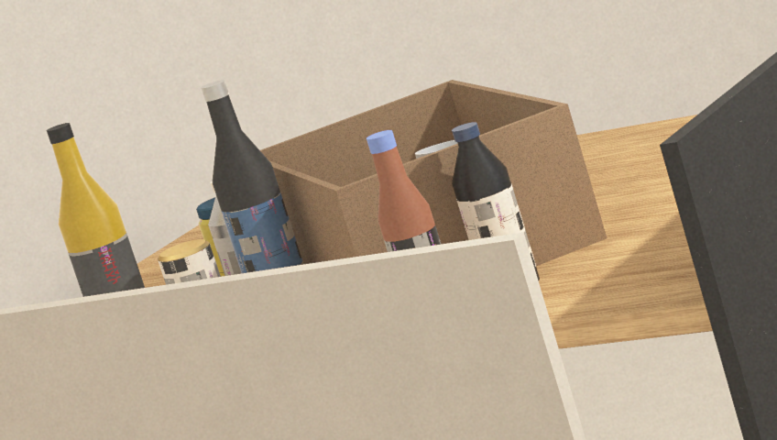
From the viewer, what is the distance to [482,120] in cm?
330.2

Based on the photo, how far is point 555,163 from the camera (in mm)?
3018

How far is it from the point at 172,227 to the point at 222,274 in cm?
264.6

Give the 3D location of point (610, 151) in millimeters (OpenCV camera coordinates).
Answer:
(302, -93, 3483)

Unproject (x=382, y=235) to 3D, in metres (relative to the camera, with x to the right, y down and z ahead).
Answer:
(-0.007, 0.017, 2.873)

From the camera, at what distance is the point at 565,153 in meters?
3.020

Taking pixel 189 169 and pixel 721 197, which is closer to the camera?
pixel 721 197

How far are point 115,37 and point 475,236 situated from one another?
9.930ft

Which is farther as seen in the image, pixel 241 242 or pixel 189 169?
pixel 189 169

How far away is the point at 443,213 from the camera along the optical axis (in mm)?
2980

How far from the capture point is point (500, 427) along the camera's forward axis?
7.872 ft

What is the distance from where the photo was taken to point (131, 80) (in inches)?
231.07

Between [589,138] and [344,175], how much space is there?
424 millimetres

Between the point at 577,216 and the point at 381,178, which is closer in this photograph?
the point at 381,178

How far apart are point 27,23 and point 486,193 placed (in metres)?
2.940

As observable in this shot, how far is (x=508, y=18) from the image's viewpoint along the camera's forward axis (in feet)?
22.009

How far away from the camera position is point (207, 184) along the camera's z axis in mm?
6008

